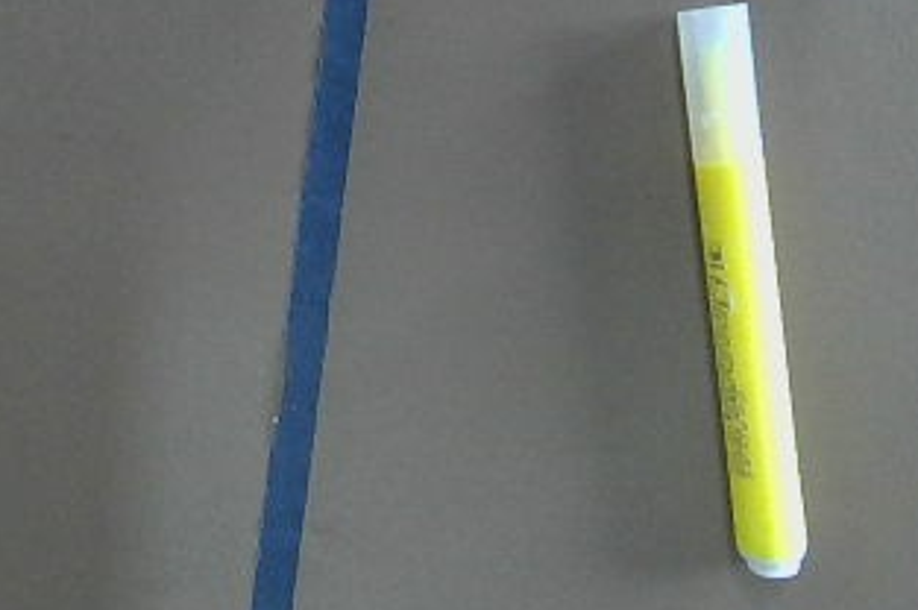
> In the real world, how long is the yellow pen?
Best guess, 13.4 cm.
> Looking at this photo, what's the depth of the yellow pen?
30.9 cm from the camera.
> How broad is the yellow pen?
1.6 cm wide.
